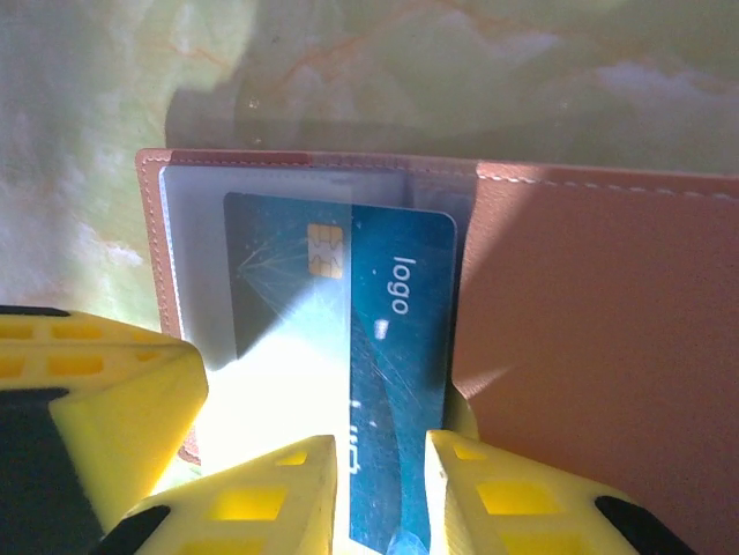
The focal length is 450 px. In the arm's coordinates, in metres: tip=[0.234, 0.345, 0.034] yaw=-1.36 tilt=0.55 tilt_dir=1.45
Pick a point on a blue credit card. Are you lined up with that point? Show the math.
Blue credit card: pixel (352, 280)
Spot straight below the gripper: (394, 439)
Offset right in the image ≈ -0.008 m
Offset up in the image ≈ 0.035 m
Image right, in the arm's axes = (cos(yaw), sin(yaw)) = (cos(-1.36), sin(-1.36)) = (0.209, -0.978)
Image up, in the arm's axes = (-sin(yaw), cos(yaw)) = (0.978, 0.209)
Move = offset right × image right + offset up × image up = -0.008 × (0.209, -0.978) + 0.035 × (0.978, 0.209) = (0.033, 0.015) m
Target = tip + move = (0.234, 0.345) + (0.033, 0.015) = (0.267, 0.360) m
Distance to move = √(0.033² + 0.015²) = 0.036 m
Lined up (within 0.02 m)? 0.036 ≥ 0.02, so no
